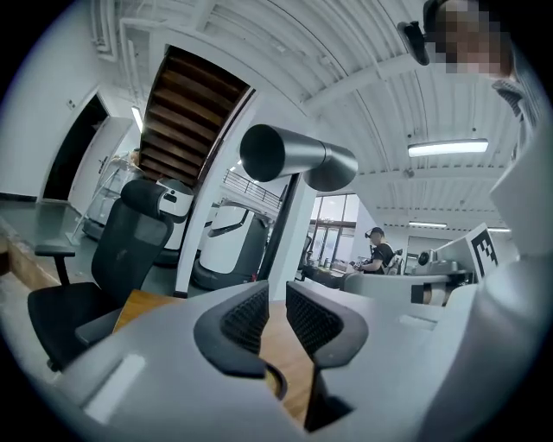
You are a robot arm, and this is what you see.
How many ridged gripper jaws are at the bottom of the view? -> There are two ridged gripper jaws.
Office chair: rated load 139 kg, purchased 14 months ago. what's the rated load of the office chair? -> 139 kg
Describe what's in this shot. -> A fisheye view past a gripper's dark ridged jaws shows a bright workshop with a mesh-backed office chair, a wooden staircase, a dark grey cylindrical object, white equipment and people in the background.
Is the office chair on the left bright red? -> No, the office chair on the left is black.
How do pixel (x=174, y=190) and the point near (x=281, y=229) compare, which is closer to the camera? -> point near (x=281, y=229)
